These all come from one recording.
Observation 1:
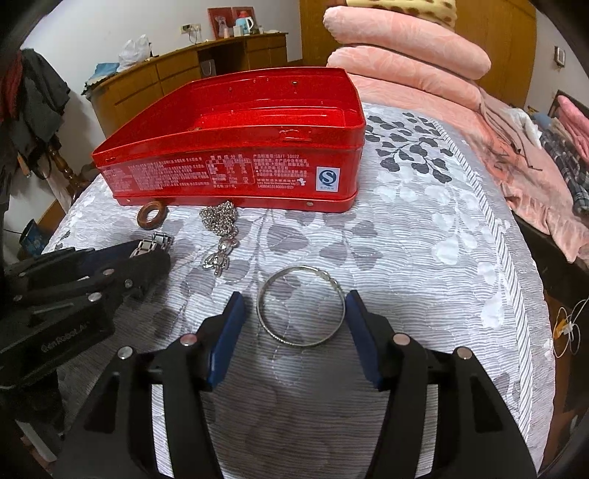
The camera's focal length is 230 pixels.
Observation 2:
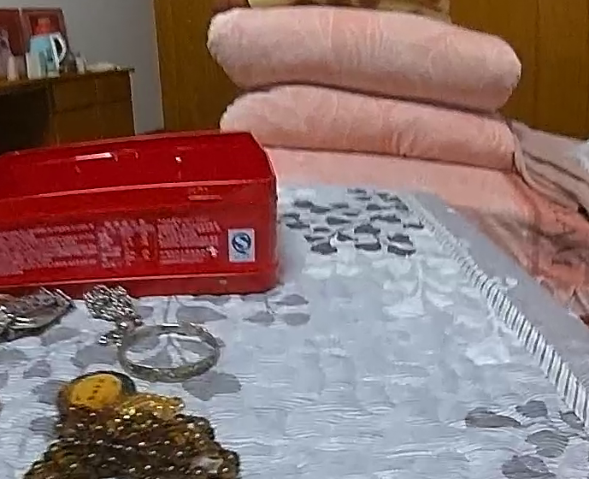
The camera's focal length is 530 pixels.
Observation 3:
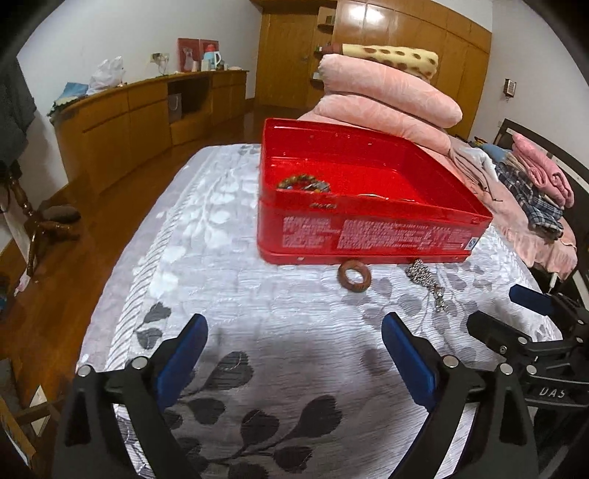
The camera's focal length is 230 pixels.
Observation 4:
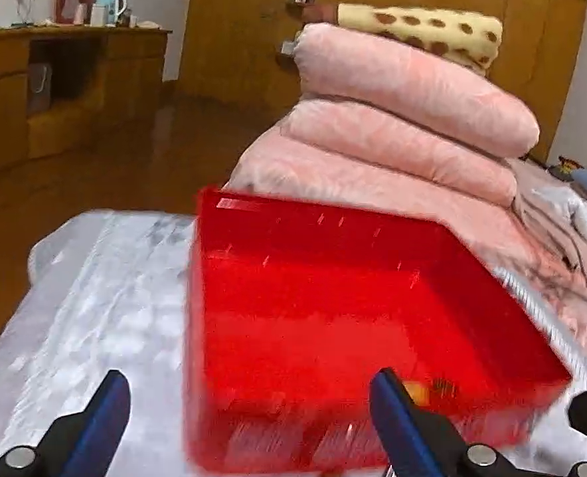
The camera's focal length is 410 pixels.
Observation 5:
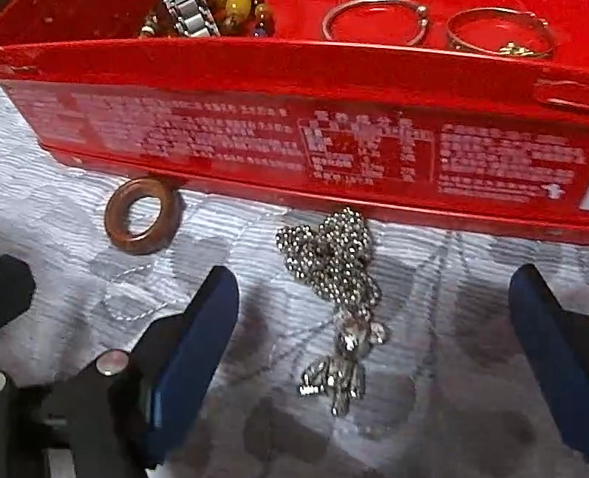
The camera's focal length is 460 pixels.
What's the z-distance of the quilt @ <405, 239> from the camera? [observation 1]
14.5 cm
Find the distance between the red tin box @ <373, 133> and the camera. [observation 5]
10.4 cm
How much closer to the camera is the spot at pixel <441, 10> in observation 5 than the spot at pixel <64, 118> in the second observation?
211.0 cm
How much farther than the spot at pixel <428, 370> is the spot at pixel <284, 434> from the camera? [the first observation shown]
2.4 cm
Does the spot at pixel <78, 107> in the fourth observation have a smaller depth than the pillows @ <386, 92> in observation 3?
no
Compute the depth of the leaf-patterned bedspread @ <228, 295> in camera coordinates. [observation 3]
15.6 cm
